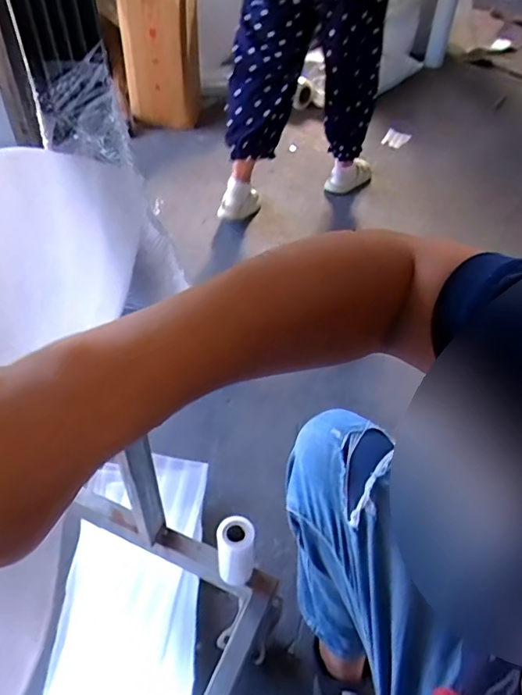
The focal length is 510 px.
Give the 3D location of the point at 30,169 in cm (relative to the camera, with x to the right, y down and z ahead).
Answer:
(-11.6, -9.0, 25.5)

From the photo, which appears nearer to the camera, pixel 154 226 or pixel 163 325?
pixel 163 325

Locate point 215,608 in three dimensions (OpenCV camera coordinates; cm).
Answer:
(-7.4, 42.2, 81.8)

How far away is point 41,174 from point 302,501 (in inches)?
15.73

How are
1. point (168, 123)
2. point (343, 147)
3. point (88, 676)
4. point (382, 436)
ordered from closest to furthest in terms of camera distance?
point (382, 436), point (88, 676), point (343, 147), point (168, 123)

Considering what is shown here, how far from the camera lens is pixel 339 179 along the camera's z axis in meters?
1.737

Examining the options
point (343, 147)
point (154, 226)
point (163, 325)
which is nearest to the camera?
point (163, 325)

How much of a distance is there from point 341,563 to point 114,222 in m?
0.385

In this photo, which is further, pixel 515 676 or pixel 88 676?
pixel 88 676

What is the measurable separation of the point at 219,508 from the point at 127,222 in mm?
757

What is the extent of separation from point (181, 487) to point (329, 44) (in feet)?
4.005

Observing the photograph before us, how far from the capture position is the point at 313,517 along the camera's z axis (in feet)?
1.704

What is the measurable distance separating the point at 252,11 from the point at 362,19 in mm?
327

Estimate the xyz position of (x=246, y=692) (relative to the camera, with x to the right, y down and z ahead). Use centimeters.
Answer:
(-2.1, 49.3, 72.4)

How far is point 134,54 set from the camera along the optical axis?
199.0 cm

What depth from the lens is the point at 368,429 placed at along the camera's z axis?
0.515m

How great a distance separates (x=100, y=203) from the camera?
293 millimetres

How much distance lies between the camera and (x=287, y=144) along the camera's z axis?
6.573 ft

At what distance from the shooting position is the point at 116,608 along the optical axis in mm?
787

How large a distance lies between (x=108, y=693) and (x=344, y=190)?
156.5 cm

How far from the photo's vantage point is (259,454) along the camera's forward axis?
0.999 metres

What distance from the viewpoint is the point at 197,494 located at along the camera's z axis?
2.988 ft

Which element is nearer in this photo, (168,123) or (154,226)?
(154,226)
